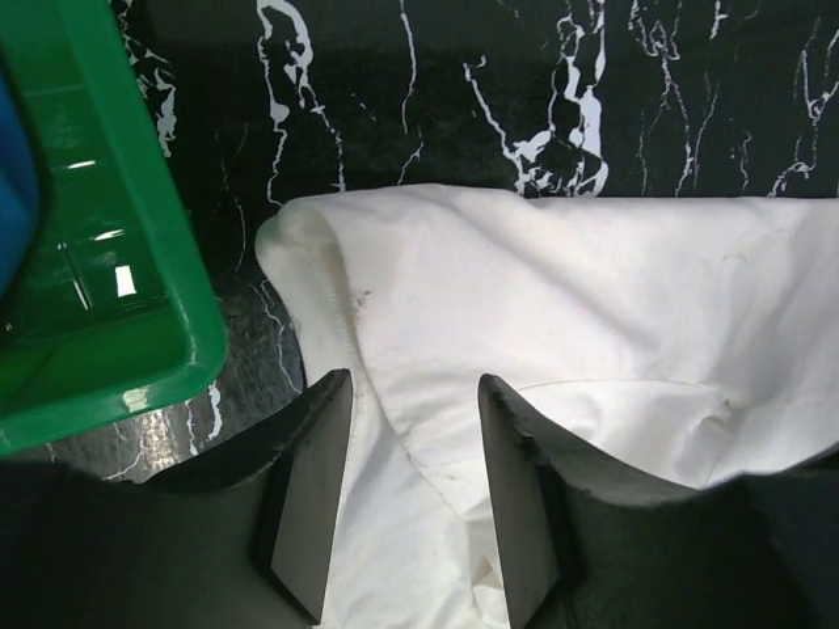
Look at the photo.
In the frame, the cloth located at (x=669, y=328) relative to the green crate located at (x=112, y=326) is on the right.
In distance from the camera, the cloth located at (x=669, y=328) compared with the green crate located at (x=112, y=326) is farther.
